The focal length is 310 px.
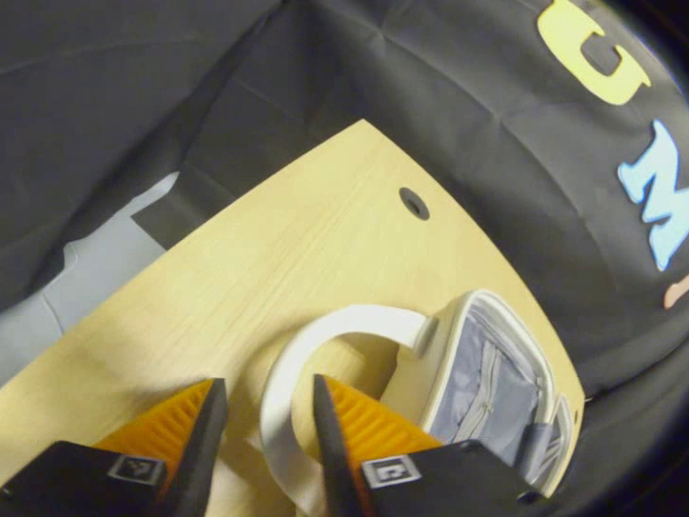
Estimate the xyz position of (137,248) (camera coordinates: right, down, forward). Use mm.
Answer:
(-774, -39, 956)

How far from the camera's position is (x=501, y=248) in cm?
84.2

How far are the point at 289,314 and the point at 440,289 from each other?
0.750 ft

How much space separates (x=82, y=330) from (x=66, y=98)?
579 mm

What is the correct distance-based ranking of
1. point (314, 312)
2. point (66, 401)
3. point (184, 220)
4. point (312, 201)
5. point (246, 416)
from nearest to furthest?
point (66, 401) → point (246, 416) → point (314, 312) → point (312, 201) → point (184, 220)

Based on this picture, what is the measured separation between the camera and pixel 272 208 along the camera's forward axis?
285 millimetres

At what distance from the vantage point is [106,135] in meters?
0.517

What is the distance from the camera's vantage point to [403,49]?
2.044 ft

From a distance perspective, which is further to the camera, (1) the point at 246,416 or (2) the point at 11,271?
(2) the point at 11,271

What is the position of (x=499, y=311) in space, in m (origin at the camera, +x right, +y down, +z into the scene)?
(0.160, 0.060, 0.278)

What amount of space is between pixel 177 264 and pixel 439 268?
33.4 centimetres

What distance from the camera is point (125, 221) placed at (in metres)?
0.961

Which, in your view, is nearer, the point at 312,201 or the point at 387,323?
the point at 387,323

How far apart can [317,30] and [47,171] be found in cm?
84.9

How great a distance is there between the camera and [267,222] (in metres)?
0.273

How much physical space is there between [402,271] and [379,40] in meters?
0.731

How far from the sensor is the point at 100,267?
82.5 cm

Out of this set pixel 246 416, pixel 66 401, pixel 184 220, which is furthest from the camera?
pixel 184 220

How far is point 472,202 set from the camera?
80.8 cm

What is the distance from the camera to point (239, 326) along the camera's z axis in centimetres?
20.1

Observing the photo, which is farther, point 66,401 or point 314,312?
point 314,312

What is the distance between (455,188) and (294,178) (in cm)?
61.6

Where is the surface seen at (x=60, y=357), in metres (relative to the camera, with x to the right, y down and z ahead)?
(-0.162, 0.071, 0.112)
